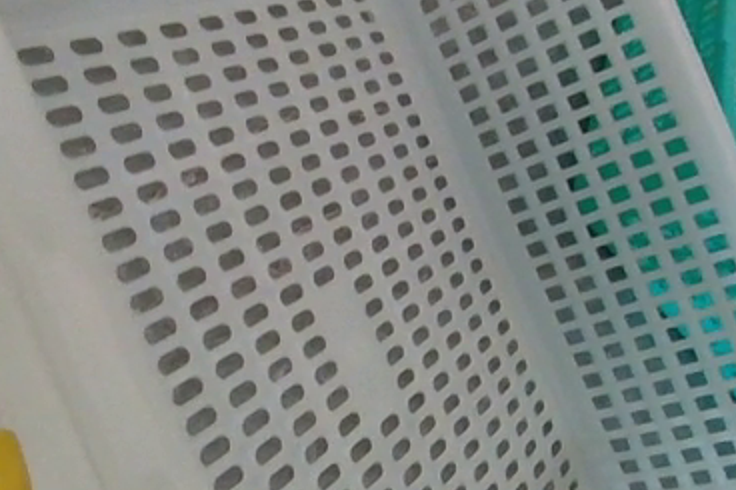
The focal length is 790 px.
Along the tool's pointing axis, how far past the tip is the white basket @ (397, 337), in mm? Roughly 163 millimetres.
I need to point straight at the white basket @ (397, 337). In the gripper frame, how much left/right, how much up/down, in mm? Left: 9 millimetres, down: 108 millimetres.
